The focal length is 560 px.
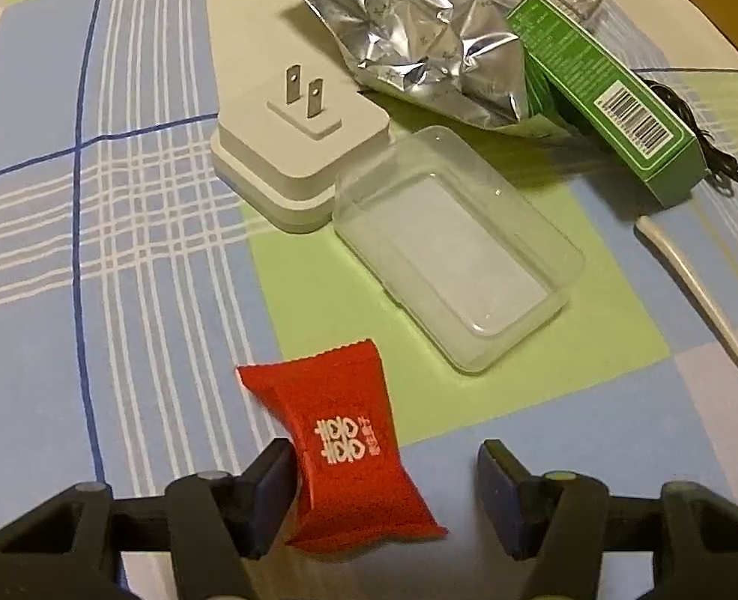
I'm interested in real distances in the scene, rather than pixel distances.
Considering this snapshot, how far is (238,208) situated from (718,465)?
0.225m

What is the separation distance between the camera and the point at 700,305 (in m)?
0.223

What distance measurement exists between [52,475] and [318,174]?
147 mm

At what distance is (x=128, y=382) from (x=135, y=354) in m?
0.011

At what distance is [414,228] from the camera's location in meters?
0.227

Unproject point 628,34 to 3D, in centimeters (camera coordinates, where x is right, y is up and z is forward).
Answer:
(18.0, 18.8, 33.0)

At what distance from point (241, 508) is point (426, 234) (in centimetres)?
14.8

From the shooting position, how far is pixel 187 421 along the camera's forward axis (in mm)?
181

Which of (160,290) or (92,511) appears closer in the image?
(92,511)

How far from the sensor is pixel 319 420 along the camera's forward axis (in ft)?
0.509

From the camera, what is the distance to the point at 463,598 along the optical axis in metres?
0.159

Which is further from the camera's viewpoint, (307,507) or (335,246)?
(335,246)

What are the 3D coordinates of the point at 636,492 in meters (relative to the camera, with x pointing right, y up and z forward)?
(0.097, -0.070, 0.179)

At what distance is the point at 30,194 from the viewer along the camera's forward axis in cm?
22.2

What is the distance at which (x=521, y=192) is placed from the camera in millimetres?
245

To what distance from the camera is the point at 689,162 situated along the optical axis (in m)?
0.214

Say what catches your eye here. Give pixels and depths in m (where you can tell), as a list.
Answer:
- red sweet packet (344, 437): 0.154 m
- white plug adapter (299, 154): 0.208 m
- silver foil bag (431, 42): 0.237 m
- spoon (700, 281): 0.224 m
- clear plastic tub (458, 267)

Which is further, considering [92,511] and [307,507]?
[307,507]
